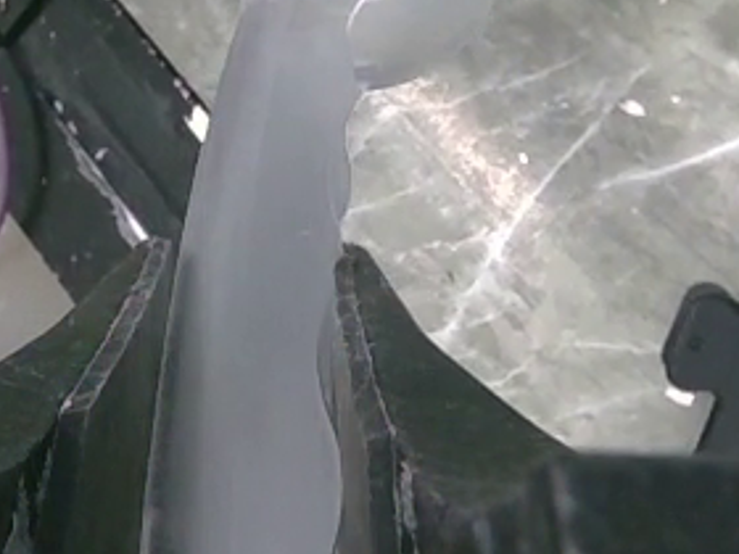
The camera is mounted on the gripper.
distance the spot at (x=167, y=486) and the spot at (x=220, y=325)
Use metres.
0.022 m
Next, the distance between the spot at (x=341, y=72) and the spot at (x=484, y=510). Use metres.
0.124 m
What depth would a depth sensor at the camera report for the spot at (x=278, y=550) (metres)?
0.122 m
Work out which of the spot at (x=341, y=72) and the spot at (x=473, y=125) is closer to the camera.
The spot at (x=341, y=72)
Is it more than 0.27 m from the camera to the spot at (x=558, y=230)? Return a boolean.
True
How far into the scene is the spot at (x=484, y=510), counting from the camera (metres)?
0.044 m
